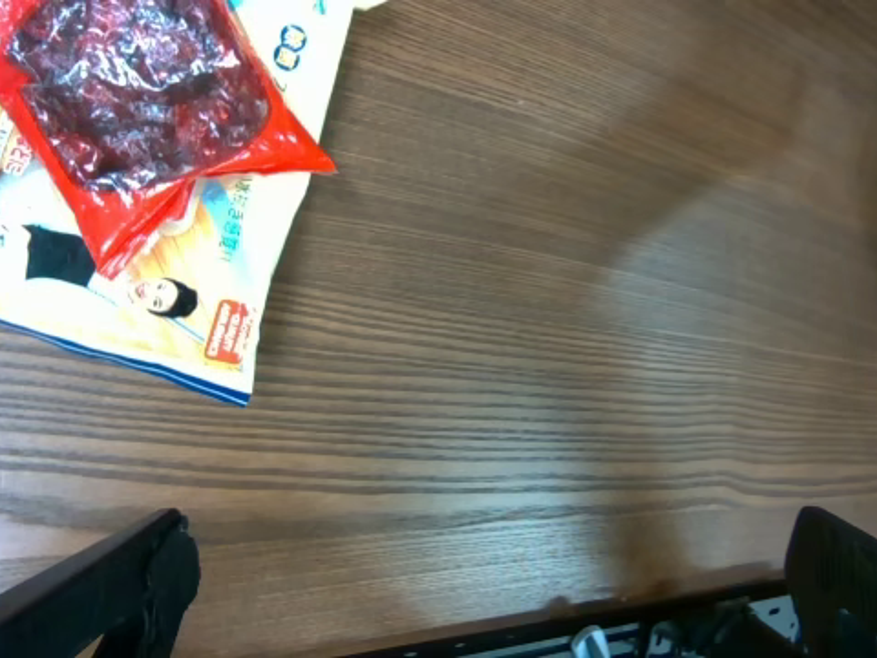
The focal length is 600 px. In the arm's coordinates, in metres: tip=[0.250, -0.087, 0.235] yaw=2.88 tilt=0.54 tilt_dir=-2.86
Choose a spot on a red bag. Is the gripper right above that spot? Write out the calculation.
Red bag: pixel (132, 84)
Going straight down, the gripper lands at: (273, 314)
Offset right in the image ~ -0.053 m
Offset up in the image ~ 0.100 m
Image right, in the arm's axes = (cos(yaw), sin(yaw)) = (cos(2.88), sin(2.88)) = (-0.966, 0.259)
Image up, in the arm's axes = (-sin(yaw), cos(yaw)) = (-0.259, -0.966)
Move = offset right * image right + offset up * image up = -0.053 * (-0.966, 0.259) + 0.100 * (-0.259, -0.966) = (0.025, -0.110) m
Target = tip + move = (0.250, -0.087) + (0.025, -0.110) = (0.275, -0.197) m
Length of the move = sqrt(0.025**2 + (-0.110)**2) = 0.113 m
Lined up (within 0.02 m)? 0.113 >= 0.02, so no
